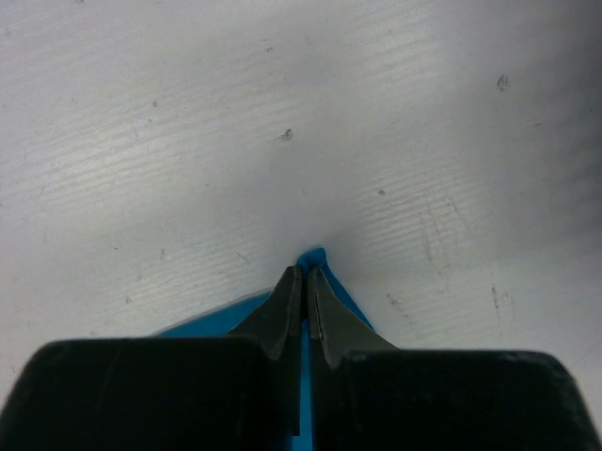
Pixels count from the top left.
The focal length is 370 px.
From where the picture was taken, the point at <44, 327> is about 6.6 inches away.
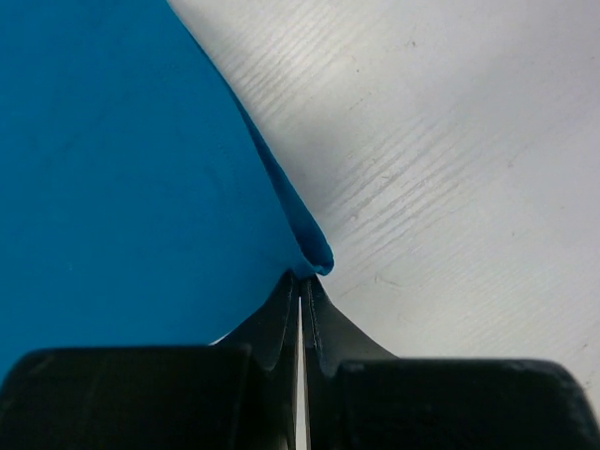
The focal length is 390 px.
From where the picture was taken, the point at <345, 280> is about 7.8 inches away.
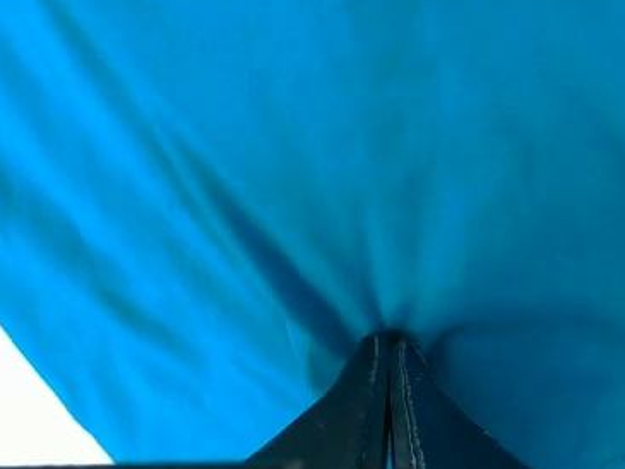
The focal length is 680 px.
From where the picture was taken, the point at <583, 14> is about 4.0 inches away.
